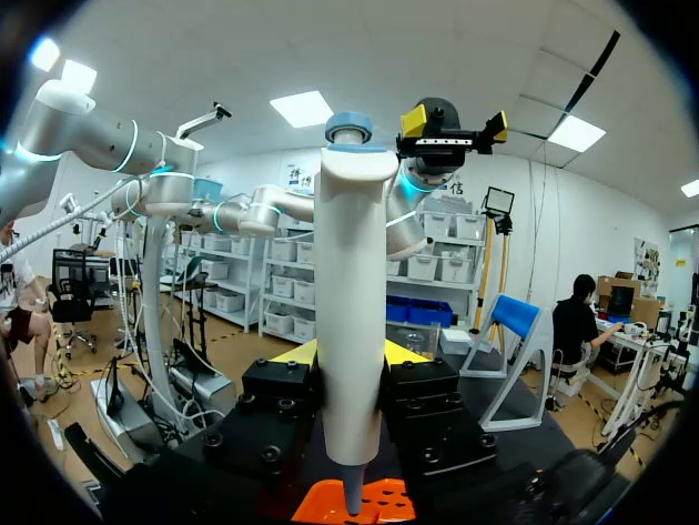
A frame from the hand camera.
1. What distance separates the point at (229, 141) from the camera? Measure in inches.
about 116.5 in
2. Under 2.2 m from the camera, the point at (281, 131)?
nope
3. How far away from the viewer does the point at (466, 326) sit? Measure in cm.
about 203.1 cm
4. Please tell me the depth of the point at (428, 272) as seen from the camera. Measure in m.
about 2.040 m
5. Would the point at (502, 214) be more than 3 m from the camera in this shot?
nope
